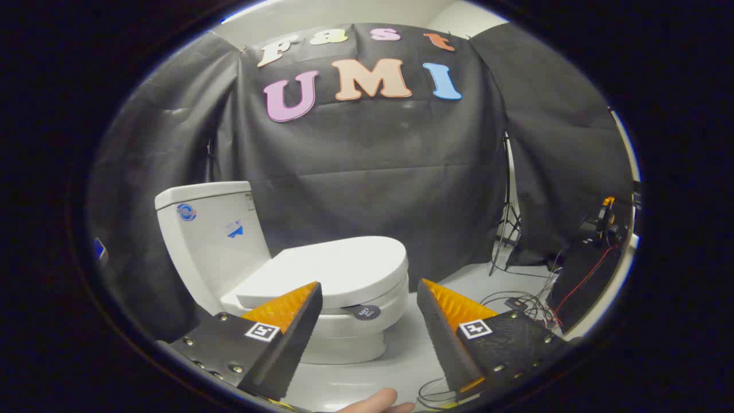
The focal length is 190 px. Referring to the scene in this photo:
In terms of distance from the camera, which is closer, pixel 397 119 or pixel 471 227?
pixel 397 119

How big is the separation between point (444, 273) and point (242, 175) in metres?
1.216

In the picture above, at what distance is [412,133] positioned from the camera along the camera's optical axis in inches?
30.01

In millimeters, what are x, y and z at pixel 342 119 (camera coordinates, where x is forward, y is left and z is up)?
(739, 133, 485)

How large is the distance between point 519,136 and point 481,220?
0.604 metres

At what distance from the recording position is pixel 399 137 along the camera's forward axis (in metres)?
0.766

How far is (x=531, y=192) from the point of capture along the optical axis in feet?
2.473

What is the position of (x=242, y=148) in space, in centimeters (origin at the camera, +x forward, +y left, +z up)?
(73.2, 65.0, 38.0)

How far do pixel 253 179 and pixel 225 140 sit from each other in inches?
12.40

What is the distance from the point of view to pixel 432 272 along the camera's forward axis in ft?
2.967

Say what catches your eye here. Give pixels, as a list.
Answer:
- tripod (507, 229)
- dark round sticker (365, 312)
- cistern (212, 229)
- toilet lid (332, 269)

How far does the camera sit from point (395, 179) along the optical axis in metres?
0.795

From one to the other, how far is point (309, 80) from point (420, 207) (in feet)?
2.990

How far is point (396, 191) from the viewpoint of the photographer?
2.631 feet

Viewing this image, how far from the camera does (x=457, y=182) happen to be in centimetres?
79.1

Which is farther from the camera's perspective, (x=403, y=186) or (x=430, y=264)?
(x=430, y=264)

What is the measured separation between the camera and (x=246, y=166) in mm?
757

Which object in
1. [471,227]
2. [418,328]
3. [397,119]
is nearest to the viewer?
[418,328]
